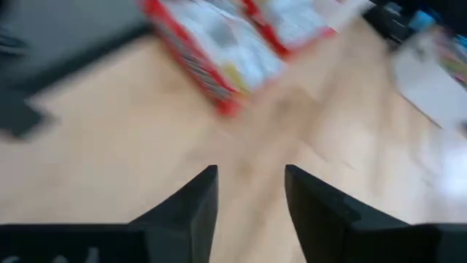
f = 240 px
how far till the fingertips are even with the red-white Maruchan packet at 216,44
Report lengths in cm.

About 14.3 centimeters.

What's the sideways correction so the jaws line up with the red-white Maruchan packet at 216,44 in cm?

2.5 centimeters left.

For the red-white Maruchan packet at 216,44, give the up-or-down offset from the gripper's boresight in the wrist image. Report lengths in cm.

5.6 centimeters up.

